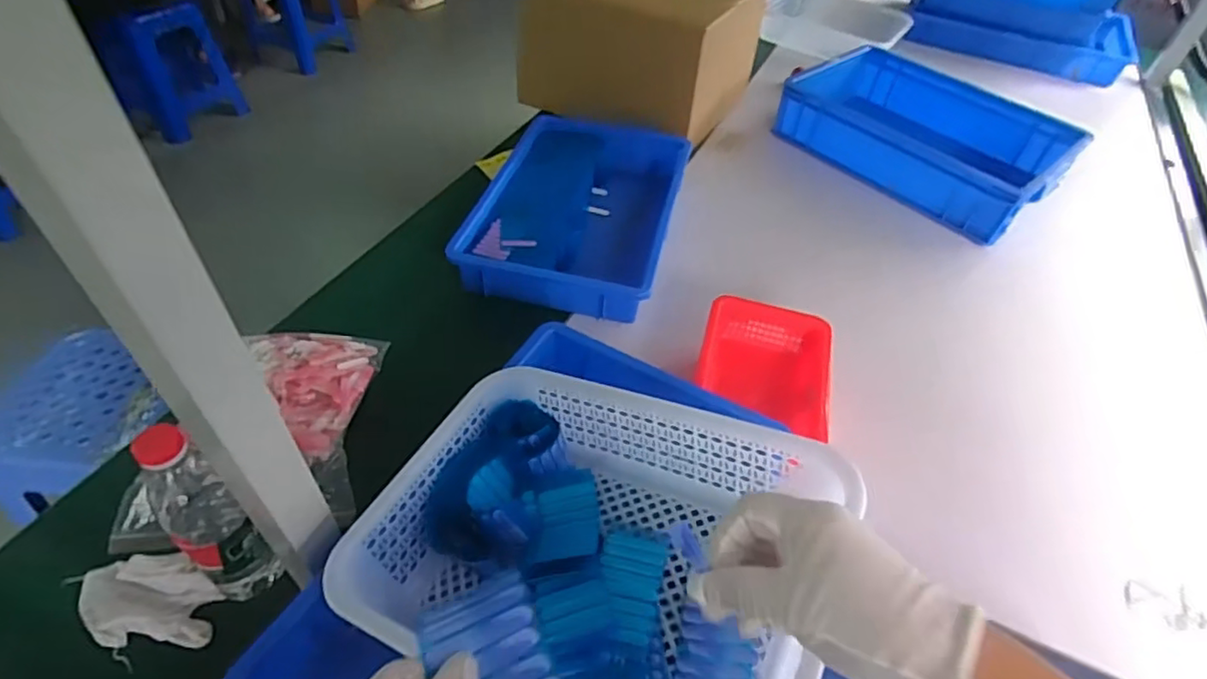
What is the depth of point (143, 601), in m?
0.57
